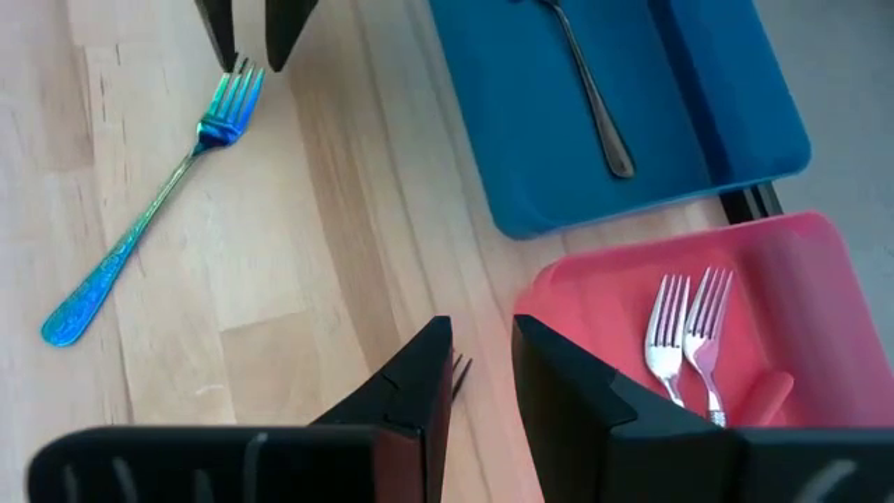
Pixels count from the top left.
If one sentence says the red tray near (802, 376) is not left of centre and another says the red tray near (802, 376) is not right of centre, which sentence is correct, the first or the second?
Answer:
the first
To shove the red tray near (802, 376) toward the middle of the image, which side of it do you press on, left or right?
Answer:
right
